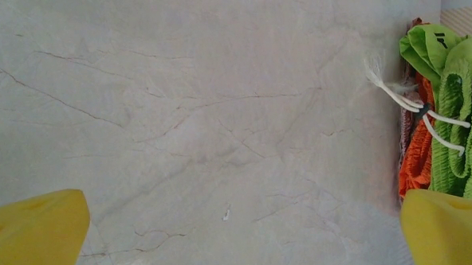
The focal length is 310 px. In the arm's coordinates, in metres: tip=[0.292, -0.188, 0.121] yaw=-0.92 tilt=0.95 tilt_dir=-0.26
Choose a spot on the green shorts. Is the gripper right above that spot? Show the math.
Green shorts: pixel (462, 111)
Where the gripper would land: (97, 166)
Offset right in the image ≈ 0.405 m
Offset up in the image ≈ 0.022 m
Image right, in the arm's axes = (cos(yaw), sin(yaw)) = (cos(-0.92), sin(-0.92)) = (0.606, -0.796)
Image up, in the arm's axes = (-sin(yaw), cos(yaw)) = (0.796, 0.606)
Move = offset right · image right + offset up · image up = 0.405 · (0.606, -0.796) + 0.022 · (0.796, 0.606) = (0.263, -0.309) m
New position = tip + move = (0.292, -0.188) + (0.263, -0.309) = (0.555, -0.497) m
Length of the move = √(0.263² + (-0.309)²) = 0.406 m
Lined up (within 0.02 m)? 0.406 ≥ 0.02, so no
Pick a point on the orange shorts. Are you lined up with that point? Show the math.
Orange shorts: pixel (416, 151)
Where the gripper would land: (97, 166)
Offset right in the image ≈ 0.410 m
Offset up in the image ≈ -0.032 m (as if seen from straight overhead; perspective puts the point's pixel above the landing spot)
Image right, in the arm's axes = (cos(yaw), sin(yaw)) = (cos(-0.92), sin(-0.92)) = (0.606, -0.796)
Image up, in the arm's axes = (-sin(yaw), cos(yaw)) = (0.796, 0.606)
Move = offset right · image right + offset up · image up = 0.410 · (0.606, -0.796) + (-0.032) · (0.796, 0.606) = (0.223, -0.346) m
New position = tip + move = (0.292, -0.188) + (0.223, -0.346) = (0.515, -0.534) m
Length of the move = √(0.223² + (-0.346)²) = 0.412 m
Lined up (within 0.02 m)? 0.412 ≥ 0.02, so no
